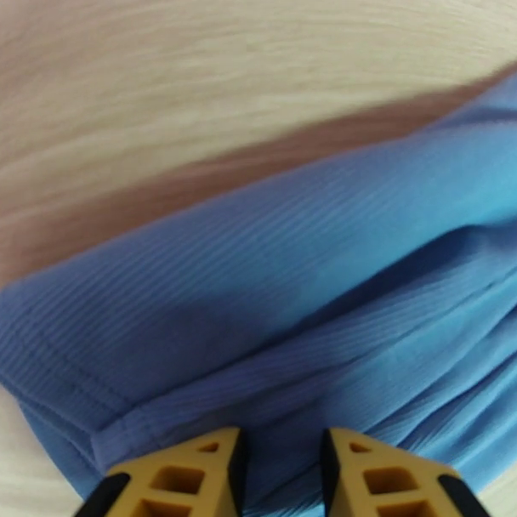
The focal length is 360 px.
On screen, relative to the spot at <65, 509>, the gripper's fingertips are higher.
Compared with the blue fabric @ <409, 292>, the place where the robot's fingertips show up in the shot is lower.
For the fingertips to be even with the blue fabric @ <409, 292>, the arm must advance 1.7 centimetres.
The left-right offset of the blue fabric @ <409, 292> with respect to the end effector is 3.2 centimetres to the right.
